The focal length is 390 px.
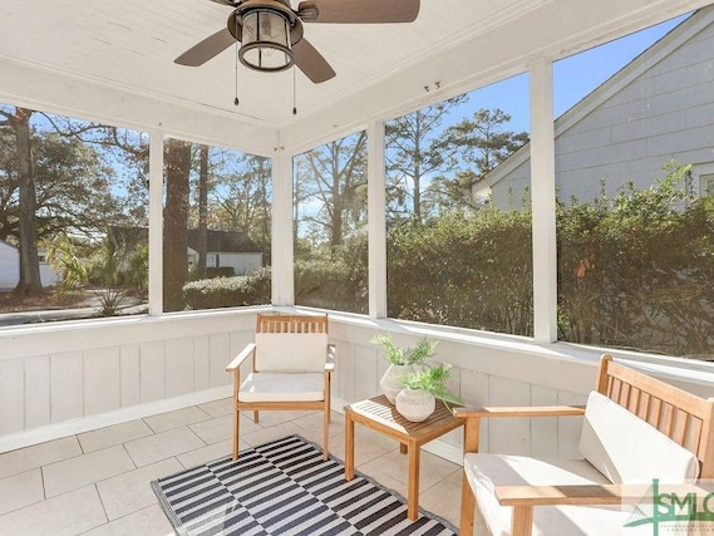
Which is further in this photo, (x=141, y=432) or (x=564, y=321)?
(x=141, y=432)

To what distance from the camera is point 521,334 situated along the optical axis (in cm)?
237

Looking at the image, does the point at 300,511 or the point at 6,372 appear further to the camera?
the point at 6,372

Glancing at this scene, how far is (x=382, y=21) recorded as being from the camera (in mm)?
1645

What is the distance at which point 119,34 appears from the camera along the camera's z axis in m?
2.45

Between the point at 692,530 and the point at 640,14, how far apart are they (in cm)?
213

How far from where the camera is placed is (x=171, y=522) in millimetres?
1966

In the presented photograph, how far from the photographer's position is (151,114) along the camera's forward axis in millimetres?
3360

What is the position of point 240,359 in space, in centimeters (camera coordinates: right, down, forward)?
(-82, 64, 276)

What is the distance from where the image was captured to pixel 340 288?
362cm

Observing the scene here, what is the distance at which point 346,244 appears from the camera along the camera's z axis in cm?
355

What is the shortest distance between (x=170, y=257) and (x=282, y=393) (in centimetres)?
182

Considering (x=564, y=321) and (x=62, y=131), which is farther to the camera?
(x=62, y=131)

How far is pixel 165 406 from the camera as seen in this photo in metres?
3.39

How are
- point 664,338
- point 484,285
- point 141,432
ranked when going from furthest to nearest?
point 141,432
point 484,285
point 664,338

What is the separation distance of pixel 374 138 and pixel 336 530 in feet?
8.68

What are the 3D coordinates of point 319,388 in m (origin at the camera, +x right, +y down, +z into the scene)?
(-0.25, 0.81, 2.64)

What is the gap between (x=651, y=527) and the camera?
3.97ft

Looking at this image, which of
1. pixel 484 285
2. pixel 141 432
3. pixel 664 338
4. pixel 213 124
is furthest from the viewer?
pixel 213 124

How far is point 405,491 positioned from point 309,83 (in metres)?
2.95

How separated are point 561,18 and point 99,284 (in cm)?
369

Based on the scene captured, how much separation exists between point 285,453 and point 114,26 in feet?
9.49

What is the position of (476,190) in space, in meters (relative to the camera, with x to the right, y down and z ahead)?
(0.78, -0.51, 2.59)
